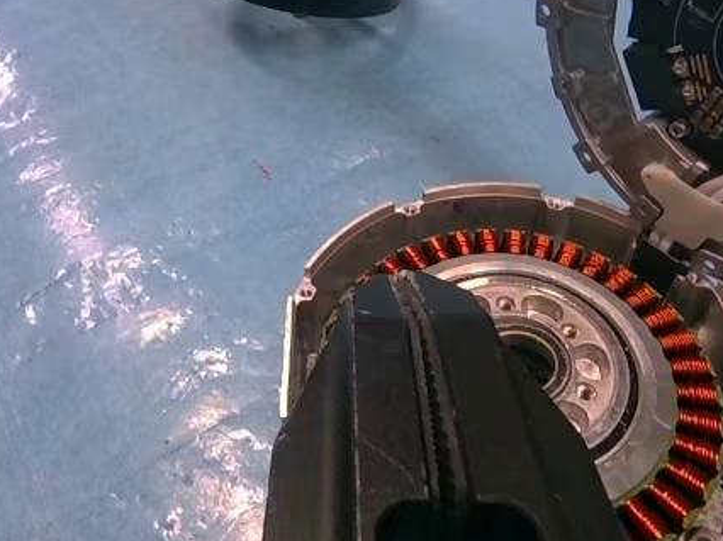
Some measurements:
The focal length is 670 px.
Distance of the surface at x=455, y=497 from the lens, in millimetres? 63 mm.
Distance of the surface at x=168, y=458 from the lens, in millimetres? 159 mm.
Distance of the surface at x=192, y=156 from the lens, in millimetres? 231 mm.
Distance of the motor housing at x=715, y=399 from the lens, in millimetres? 135 mm.
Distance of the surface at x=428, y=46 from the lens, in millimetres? 270 mm.
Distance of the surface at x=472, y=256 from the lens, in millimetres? 157 mm.
